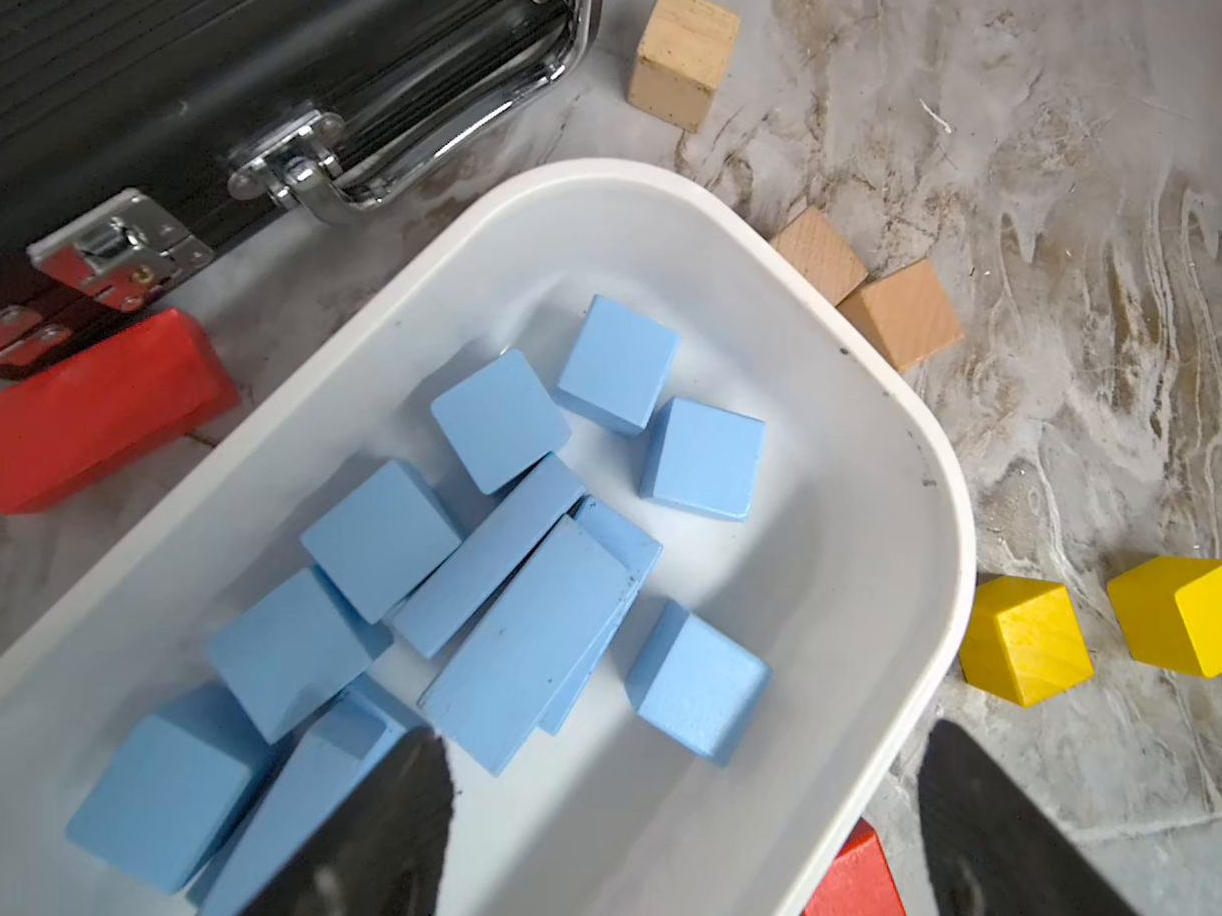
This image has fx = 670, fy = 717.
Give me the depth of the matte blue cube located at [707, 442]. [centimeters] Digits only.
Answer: 20.5
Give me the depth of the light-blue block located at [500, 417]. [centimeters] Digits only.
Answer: 19.3
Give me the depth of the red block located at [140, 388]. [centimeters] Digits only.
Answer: 18.9
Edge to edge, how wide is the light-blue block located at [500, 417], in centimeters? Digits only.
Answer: 2.9
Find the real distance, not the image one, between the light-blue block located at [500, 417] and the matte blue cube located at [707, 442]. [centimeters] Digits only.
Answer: 6.1
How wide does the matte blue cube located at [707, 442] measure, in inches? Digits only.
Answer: 1.3
